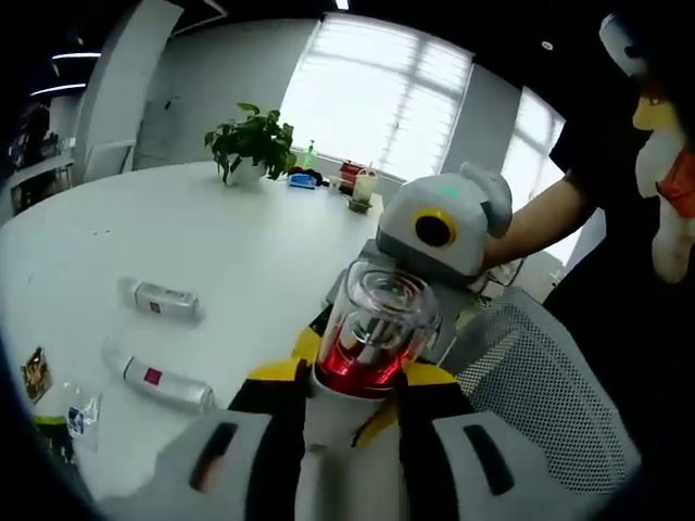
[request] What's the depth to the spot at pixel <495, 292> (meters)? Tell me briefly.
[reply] About 2.5m.
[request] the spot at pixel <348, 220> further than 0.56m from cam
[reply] Yes.
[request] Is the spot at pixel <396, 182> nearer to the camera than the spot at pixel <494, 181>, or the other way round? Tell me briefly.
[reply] The spot at pixel <494, 181>, I think.
